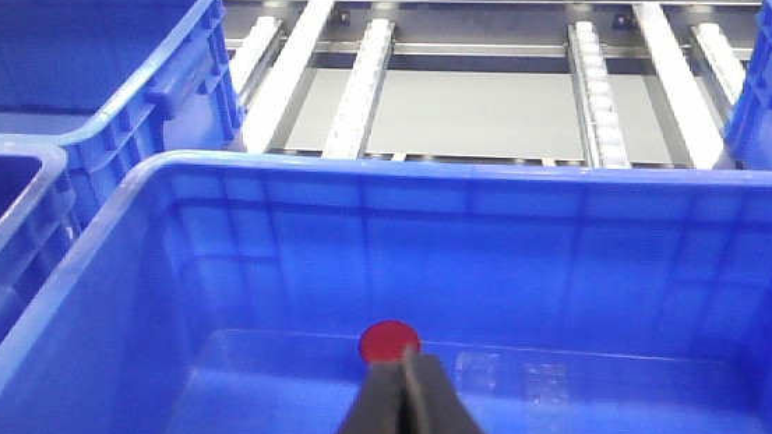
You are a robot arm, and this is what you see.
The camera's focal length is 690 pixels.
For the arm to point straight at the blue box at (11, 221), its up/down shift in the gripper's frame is 68 mm down.
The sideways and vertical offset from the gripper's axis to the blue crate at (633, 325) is 165 mm to the right and 168 mm down.
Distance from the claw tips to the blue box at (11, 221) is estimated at 359 mm.
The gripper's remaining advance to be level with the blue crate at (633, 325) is 333 mm.
